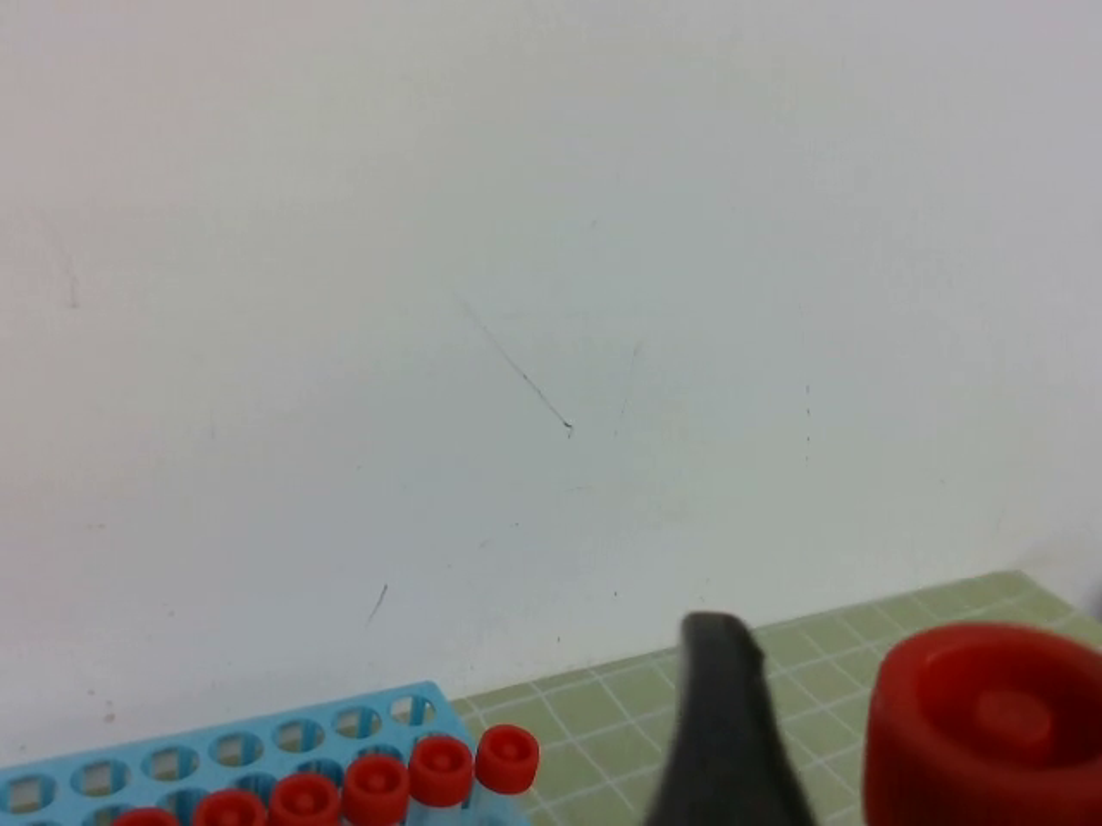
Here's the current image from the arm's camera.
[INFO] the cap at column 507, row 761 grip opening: 3 cm.
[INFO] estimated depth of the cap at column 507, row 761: 48 cm.
